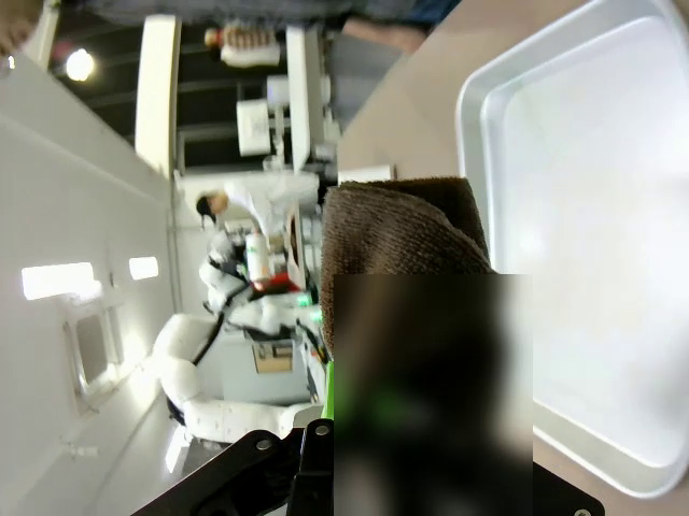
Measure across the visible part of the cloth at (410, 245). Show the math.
Actual size ~ 6.8 cm
Edge pixels: (321, 269), (481, 227)
Apparent size = sqrt((481 - 321)**2 + (269 - 227)**2) = 165 px
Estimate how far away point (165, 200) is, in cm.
550.7
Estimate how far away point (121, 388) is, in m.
3.12
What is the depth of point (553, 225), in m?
0.32
